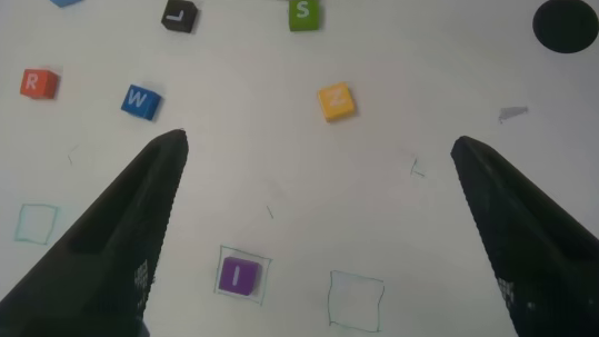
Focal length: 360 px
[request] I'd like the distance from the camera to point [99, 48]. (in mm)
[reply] 400 mm
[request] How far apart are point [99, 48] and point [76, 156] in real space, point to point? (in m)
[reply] 0.125 m
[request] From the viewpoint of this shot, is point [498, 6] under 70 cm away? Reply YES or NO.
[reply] YES
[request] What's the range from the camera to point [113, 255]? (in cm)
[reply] 7.8 cm
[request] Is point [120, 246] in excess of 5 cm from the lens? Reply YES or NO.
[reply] YES
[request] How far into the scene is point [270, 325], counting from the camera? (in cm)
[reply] 34.3 cm
